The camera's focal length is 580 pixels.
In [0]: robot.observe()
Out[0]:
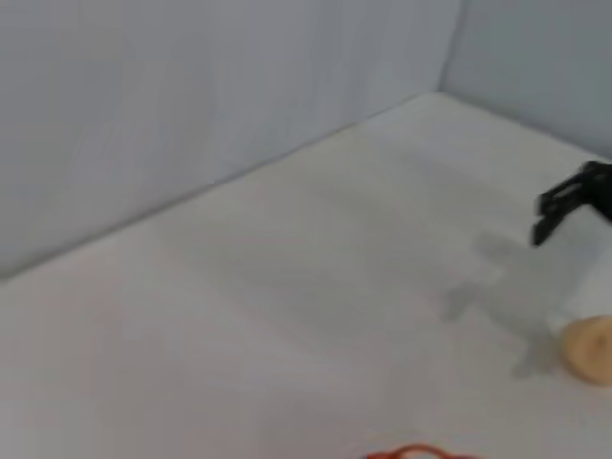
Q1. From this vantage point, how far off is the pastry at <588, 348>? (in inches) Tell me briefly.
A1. Around 18.3 inches.

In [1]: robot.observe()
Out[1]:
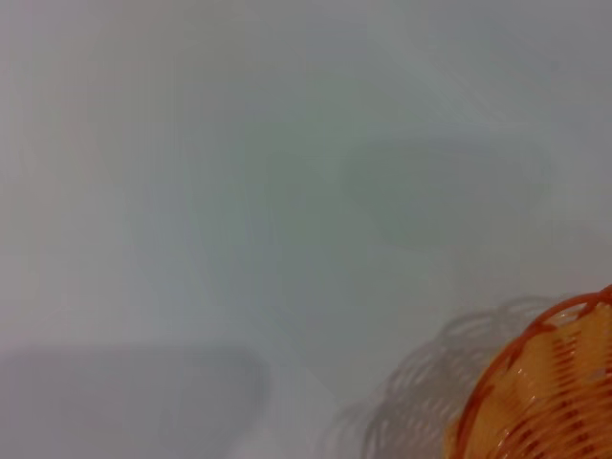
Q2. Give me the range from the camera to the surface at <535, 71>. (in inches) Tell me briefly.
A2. Depth: 12.7 inches.

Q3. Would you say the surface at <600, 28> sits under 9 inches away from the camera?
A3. No

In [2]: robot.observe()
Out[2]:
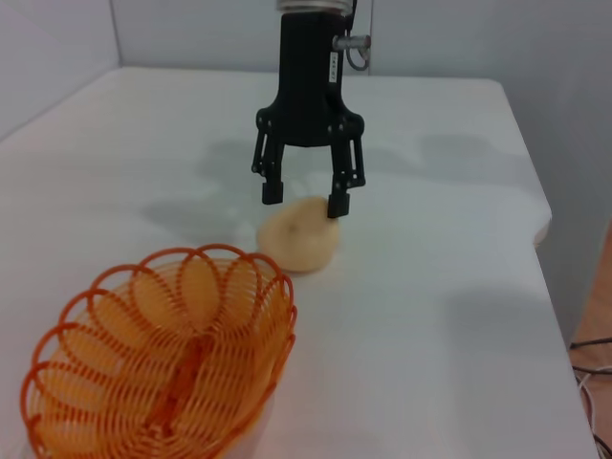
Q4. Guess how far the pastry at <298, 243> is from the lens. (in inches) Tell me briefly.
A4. Depth: 17.0 inches.

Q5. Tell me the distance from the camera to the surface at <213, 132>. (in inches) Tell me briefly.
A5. Its depth is about 27.0 inches.

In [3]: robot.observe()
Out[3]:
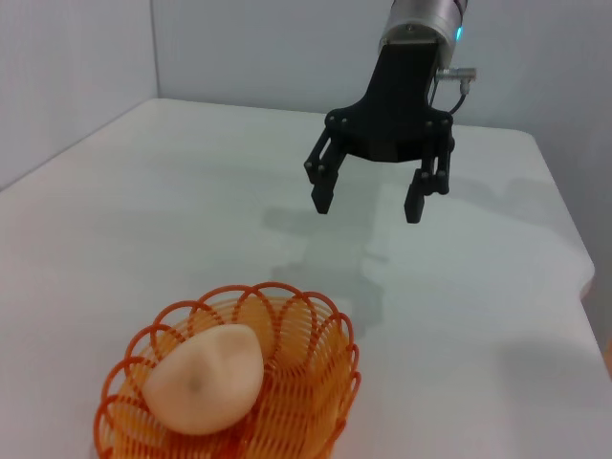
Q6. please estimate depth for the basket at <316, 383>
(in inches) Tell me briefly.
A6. 14.4 inches.

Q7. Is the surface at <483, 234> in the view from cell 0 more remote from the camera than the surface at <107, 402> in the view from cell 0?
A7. Yes

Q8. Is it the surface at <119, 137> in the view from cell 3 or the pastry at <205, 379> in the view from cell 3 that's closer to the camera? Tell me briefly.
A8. the pastry at <205, 379> in the view from cell 3

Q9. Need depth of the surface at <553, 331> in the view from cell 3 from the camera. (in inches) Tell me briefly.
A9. Around 17.3 inches.

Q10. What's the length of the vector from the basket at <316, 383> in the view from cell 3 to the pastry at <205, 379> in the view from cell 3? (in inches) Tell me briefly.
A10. I'd say 3.1 inches.

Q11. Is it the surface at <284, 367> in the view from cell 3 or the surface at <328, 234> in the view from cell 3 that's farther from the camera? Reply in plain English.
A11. The surface at <328, 234> in the view from cell 3, I'd say.

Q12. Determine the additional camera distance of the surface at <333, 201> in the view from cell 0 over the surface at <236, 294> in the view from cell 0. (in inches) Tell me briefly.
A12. Approximately 6.2 inches.

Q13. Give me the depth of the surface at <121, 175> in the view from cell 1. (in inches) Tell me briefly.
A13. It's about 9.7 inches away.

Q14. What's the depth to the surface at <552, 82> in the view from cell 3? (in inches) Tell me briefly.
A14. Somewhere near 32.2 inches.

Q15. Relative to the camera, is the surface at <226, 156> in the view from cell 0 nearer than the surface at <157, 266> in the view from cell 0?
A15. No

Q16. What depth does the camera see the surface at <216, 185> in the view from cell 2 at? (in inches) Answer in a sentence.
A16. The camera is 22.4 inches from the surface at <216, 185> in the view from cell 2.

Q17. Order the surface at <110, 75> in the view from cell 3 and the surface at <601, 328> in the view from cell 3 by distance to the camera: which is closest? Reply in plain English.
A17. Going with the surface at <110, 75> in the view from cell 3.

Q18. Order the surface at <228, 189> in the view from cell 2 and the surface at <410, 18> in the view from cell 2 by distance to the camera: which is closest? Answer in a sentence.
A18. The closer one is the surface at <228, 189> in the view from cell 2.

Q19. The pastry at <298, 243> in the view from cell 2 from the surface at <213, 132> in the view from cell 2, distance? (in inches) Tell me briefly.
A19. My estimate is 11.8 inches.

